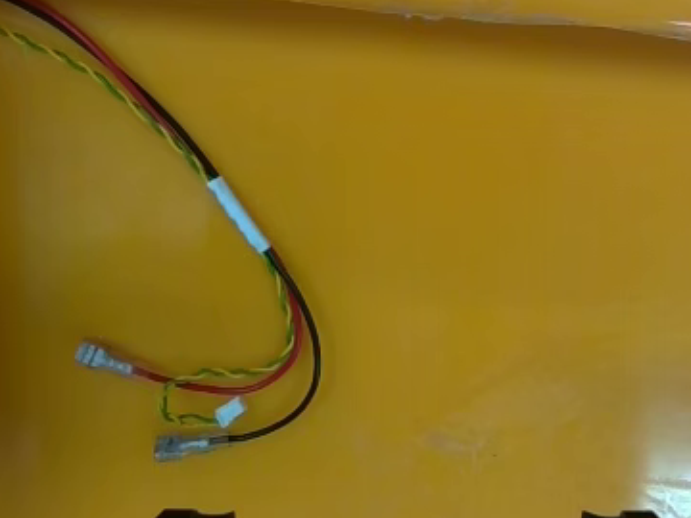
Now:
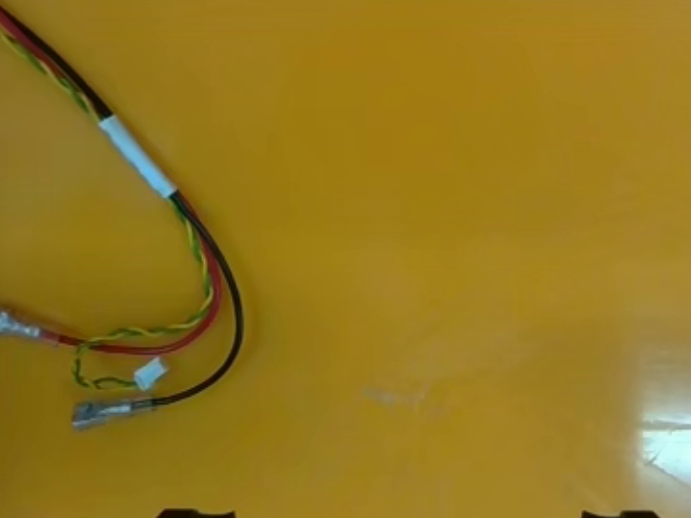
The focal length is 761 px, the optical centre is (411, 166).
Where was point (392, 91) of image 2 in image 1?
[472, 167]
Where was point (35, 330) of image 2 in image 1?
[128, 367]
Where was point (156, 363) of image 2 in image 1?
[236, 403]
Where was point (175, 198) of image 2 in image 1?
[269, 253]
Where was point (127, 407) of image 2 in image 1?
[205, 442]
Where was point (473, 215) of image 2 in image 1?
[537, 282]
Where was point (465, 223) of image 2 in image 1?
[529, 289]
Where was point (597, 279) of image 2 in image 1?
[647, 345]
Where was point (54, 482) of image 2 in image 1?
[127, 509]
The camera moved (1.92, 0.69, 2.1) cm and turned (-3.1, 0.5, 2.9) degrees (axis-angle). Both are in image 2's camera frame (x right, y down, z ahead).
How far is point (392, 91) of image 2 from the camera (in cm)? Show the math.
Match in image 1: (472, 167)
Lens distortion: small
Without the rotation = (472, 167) rotated by (3.1, -0.5, -2.9) degrees = (464, 123)
Parallax in x = 464 - 392 = 72 px
Pixels from centre = 464 - 411 = 53 px
Depth = (focal length * move right - pixels from centre * move ahead) / parallax = (761 * 1.92 - 53 * 2.1) / 72 = (1461.12 - 111.3) / 72 = 1349.82 / 72 = 18.7 cm
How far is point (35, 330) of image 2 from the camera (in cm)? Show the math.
Match in image 1: (128, 367)
Lens distortion: small
Without the rotation = (128, 367) rotated by (3.1, -0.5, -2.9) degrees = (134, 338)
Parallax in x = 134 - 35 = 99 px
Pixels from centre = 134 - 411 = -277 px
Depth = (focal length * move right - pixels from centre * move ahead) / parallax = (761 * 1.92 - (-277) * 2.1) / 99 = (1461.12 - (-581.7)) / 99 = 2042.82 / 99 = 20.6 cm
